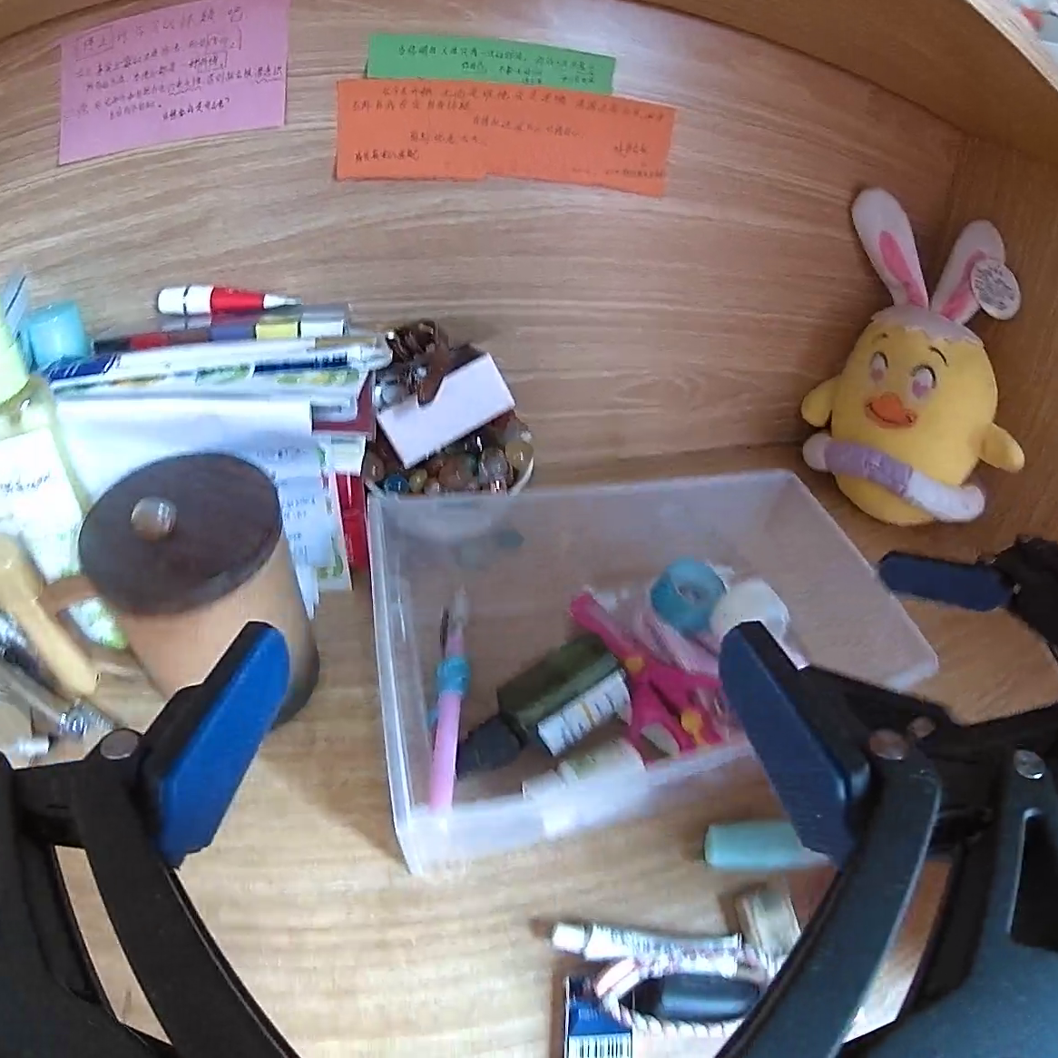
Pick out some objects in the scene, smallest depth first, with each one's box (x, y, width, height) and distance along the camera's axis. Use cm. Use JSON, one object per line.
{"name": "wooden mug with lid", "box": [67, 454, 252, 269], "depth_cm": 17.7}
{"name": "dark green bottle", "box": [457, 634, 172, 142], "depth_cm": 22.0}
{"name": "pink scissors", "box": [569, 592, 156, 163], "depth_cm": 23.4}
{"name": "green sticky note", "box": [367, 33, 248, 61], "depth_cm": 23.9}
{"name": "pink pen", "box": [429, 589, 42, 222], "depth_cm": 25.0}
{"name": "orange sticky note", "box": [337, 79, 338, 117], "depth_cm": 26.8}
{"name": "blue tape roll", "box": [650, 558, 76, 76], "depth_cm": 26.8}
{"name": "clear plastic bin", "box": [368, 470, 568, 403], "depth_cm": 32.2}
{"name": "yellow plush toy", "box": [801, 190, 223, 335], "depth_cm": 33.9}

